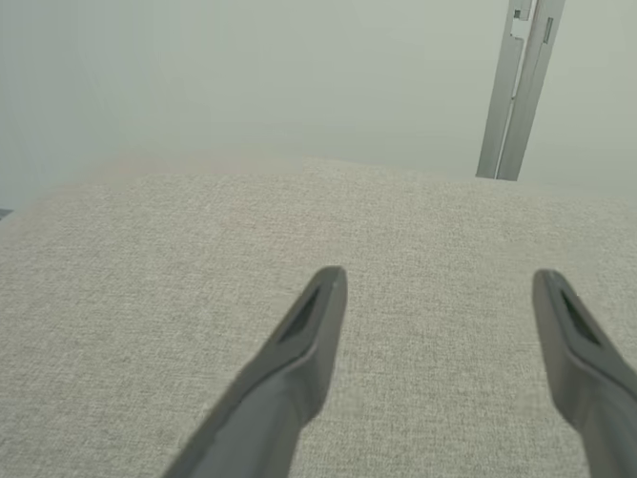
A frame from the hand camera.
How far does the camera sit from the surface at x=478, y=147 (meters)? 0.734 meters.
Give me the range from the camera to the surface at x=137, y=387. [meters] 0.234 meters.
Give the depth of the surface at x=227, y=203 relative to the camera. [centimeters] 38.6 centimeters.
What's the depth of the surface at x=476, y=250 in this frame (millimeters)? 320 millimeters.
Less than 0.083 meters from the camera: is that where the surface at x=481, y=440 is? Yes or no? No.
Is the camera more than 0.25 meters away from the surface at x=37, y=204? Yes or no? Yes.
